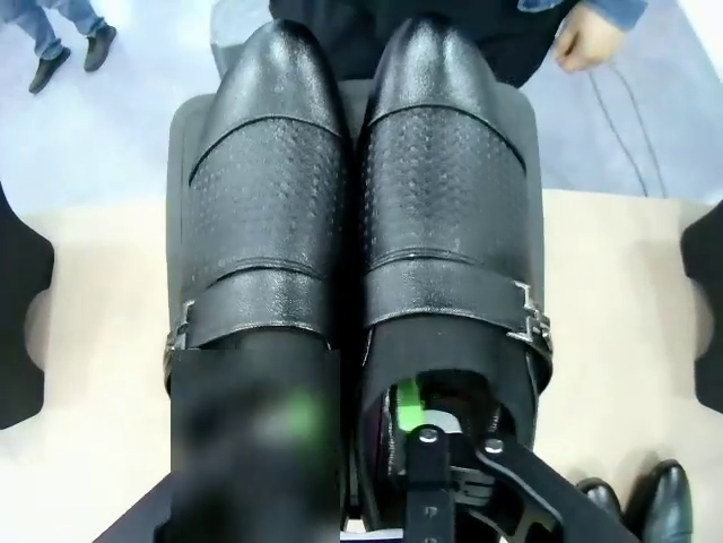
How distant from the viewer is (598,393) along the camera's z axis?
0.945 ft

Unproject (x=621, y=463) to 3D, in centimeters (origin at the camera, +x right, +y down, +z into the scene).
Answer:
(22.1, 15.7, 27.3)

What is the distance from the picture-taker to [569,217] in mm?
322

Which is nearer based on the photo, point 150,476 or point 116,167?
point 150,476

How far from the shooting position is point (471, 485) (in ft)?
0.31

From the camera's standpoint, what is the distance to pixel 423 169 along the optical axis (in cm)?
15.4

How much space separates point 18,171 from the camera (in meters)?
1.35

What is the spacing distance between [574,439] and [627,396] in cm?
6.2

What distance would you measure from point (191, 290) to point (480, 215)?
11.3 cm

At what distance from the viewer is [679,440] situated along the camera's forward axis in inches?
10.73

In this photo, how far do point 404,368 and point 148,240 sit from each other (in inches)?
11.67

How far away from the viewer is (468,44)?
17.8 centimetres

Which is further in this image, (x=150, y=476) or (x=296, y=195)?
(x=150, y=476)

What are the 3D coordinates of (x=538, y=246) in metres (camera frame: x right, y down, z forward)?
(0.099, -0.018, 0.213)

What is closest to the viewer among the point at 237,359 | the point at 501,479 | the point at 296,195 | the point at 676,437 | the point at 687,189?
the point at 501,479

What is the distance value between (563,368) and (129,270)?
0.37m

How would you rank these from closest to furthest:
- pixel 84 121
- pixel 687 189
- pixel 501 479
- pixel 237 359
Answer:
pixel 501 479, pixel 237 359, pixel 687 189, pixel 84 121

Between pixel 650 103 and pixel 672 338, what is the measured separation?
5.300ft

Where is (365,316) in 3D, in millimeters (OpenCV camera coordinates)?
(1, 13, 135)

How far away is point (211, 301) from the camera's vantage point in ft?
0.45

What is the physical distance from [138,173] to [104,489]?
51.88 inches

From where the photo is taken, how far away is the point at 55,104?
142.6 centimetres

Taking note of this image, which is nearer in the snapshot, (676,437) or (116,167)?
(676,437)
